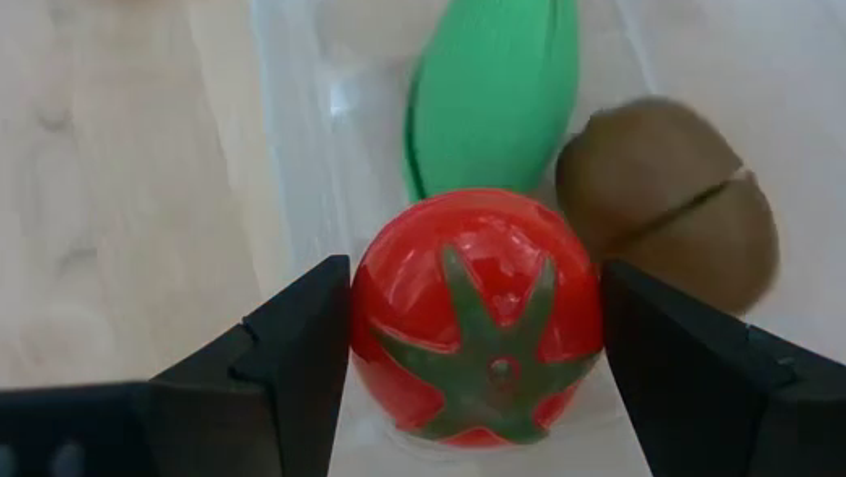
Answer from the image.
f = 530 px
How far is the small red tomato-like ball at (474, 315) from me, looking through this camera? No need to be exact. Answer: 9 centimetres
